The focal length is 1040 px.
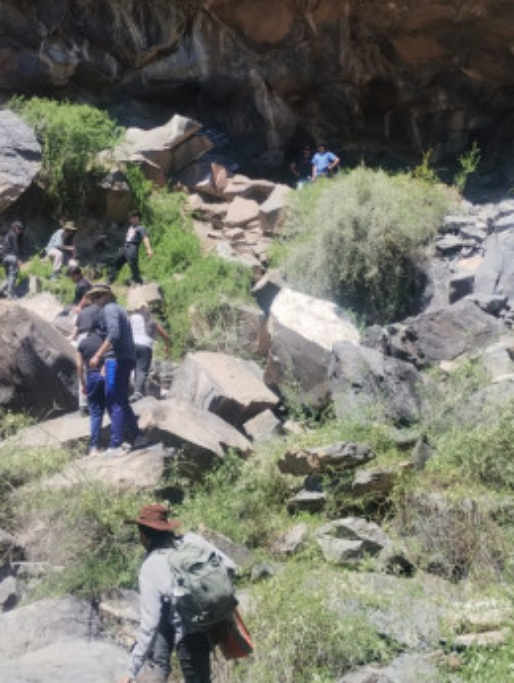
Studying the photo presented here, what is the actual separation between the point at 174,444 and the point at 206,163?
29.9 ft

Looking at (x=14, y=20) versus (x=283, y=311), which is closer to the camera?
(x=283, y=311)

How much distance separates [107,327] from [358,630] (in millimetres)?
3357

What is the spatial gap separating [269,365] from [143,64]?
880 cm

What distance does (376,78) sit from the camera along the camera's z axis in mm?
17045

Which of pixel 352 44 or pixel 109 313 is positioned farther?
pixel 352 44

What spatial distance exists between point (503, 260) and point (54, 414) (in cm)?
497

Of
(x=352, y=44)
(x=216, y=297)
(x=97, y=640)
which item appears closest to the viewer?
(x=97, y=640)

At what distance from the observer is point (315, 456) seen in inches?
296

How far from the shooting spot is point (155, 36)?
54.8 ft

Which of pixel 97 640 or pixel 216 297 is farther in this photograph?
pixel 216 297

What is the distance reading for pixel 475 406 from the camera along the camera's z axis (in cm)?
795

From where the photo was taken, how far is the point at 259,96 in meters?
16.9

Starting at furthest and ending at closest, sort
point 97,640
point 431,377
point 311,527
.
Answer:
point 431,377
point 311,527
point 97,640

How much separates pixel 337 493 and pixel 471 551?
112cm

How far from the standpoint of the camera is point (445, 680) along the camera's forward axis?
14.9 feet

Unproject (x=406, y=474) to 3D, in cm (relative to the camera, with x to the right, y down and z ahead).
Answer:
(105, 93, 731)

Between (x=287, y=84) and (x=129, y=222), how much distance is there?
4208mm

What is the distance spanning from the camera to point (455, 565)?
259 inches

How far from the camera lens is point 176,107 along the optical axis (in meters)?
17.4

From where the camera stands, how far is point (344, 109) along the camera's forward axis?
17398mm

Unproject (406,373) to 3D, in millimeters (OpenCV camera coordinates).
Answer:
(1270, 268, 8805)

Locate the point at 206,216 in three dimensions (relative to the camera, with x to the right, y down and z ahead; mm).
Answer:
(-732, -1814, 15062)
